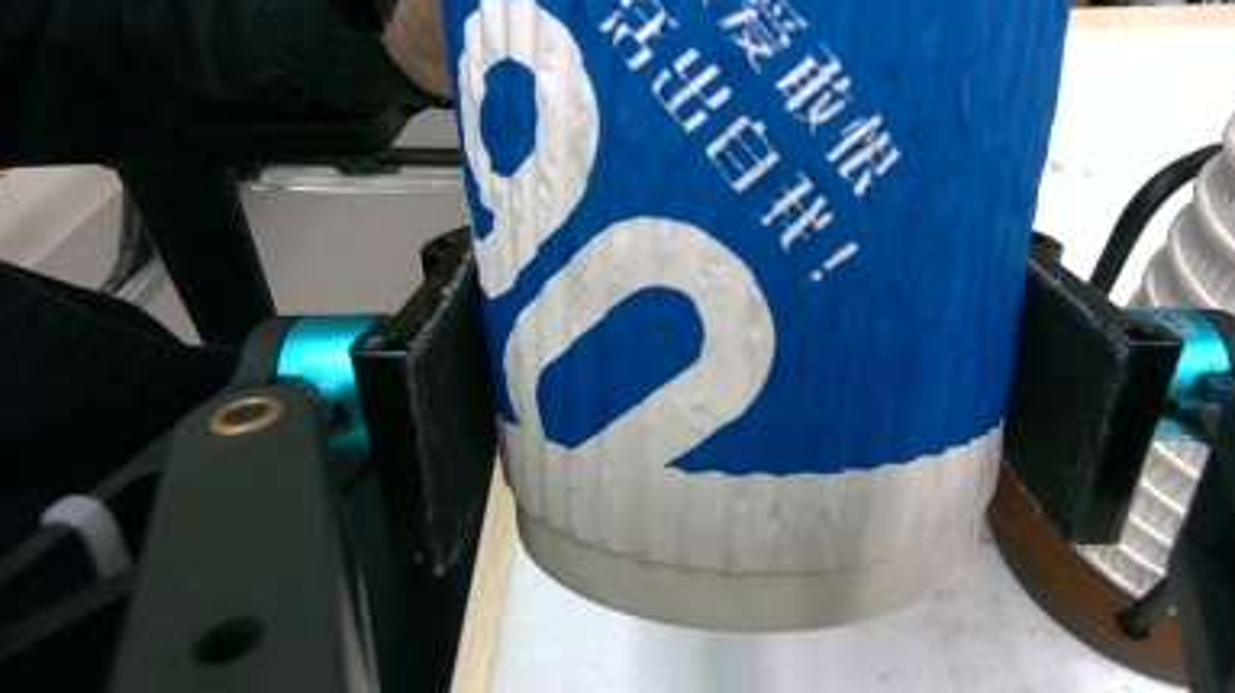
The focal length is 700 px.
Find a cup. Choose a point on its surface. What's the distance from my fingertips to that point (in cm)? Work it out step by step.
Where the fingertips would meet: at (732, 346), depth ~ 11.2 cm
Cup: at (756, 91), depth ~ 6.4 cm
Forward = object depth - fingertip depth = 6.4 - 11.2 = -4.8 cm
Right of the fingertips ~ -0.2 cm
Down from the fingertips ~ -2.6 cm
Straight-line distance = sqrt(forward**2 + right**2 + down**2) = sqrt((-4.8)**2 + (-0.2)**2 + (-2.6)**2) = 5.5 cm
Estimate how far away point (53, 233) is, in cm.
152.3
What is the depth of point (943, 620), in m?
0.223
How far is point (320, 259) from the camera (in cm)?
143.4
